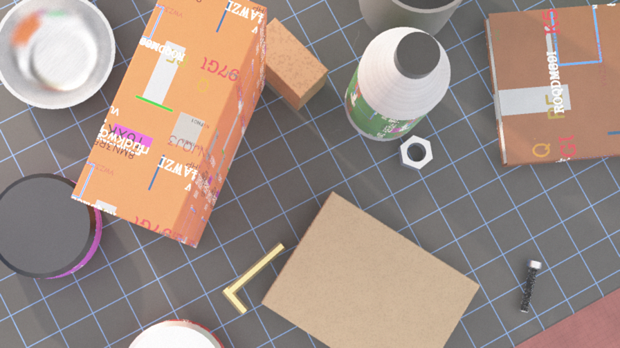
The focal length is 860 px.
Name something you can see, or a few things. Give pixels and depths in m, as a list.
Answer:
- hex key [250,275]: 0.720 m
- bottle [396,83]: 0.606 m
- bolt [529,283]: 0.732 m
- box [367,284]: 0.697 m

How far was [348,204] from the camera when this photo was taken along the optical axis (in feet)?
2.308

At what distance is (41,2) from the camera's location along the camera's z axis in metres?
0.723

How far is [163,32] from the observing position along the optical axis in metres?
0.529

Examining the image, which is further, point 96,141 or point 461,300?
point 461,300

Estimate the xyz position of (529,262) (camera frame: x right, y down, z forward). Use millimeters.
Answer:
(187, 76, 734)

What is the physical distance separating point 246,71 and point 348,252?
200mm

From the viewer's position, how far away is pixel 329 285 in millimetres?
695

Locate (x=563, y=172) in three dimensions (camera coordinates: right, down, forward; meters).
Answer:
(0.222, -0.002, 0.754)

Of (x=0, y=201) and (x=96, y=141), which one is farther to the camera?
(x=0, y=201)

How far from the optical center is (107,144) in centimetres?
51.9

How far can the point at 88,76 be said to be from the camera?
0.733 meters

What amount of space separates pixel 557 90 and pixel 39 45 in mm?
446

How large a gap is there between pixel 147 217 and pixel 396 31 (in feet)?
0.772

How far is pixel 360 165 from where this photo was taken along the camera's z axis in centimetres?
74.4

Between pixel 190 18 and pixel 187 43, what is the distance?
0.052ft

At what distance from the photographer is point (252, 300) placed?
72.5cm

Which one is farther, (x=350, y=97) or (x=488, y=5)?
(x=488, y=5)
